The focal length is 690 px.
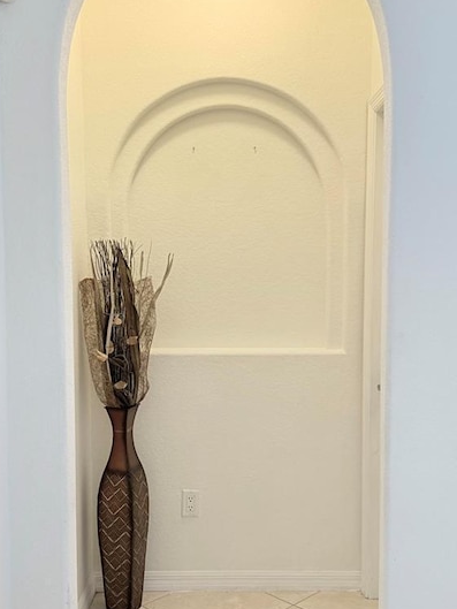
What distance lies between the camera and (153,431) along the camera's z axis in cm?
288

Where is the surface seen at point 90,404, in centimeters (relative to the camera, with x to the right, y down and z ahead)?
(-57, 41, 285)

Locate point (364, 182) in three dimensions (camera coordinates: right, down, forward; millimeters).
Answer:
(552, -494, 2811)

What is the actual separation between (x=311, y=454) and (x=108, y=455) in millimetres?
850

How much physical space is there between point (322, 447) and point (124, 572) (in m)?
0.94

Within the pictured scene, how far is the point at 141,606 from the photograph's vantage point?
9.08 feet

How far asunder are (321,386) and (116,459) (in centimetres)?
89

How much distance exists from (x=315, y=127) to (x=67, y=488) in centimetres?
176

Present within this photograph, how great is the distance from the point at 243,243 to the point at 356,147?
599 mm

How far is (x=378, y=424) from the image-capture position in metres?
2.80

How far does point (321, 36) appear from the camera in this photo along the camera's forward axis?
2.76m

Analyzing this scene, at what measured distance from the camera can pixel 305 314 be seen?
2.93m

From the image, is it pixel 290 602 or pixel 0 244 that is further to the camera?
pixel 290 602

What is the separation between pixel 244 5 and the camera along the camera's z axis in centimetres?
277

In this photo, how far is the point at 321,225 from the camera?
2898 millimetres

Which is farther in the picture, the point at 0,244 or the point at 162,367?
the point at 162,367

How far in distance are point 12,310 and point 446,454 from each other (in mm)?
1191

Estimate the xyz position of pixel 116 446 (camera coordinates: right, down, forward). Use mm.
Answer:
(-432, 549, 2665)

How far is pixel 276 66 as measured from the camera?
2783mm

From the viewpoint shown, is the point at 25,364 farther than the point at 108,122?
No

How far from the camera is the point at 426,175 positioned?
1.77 metres
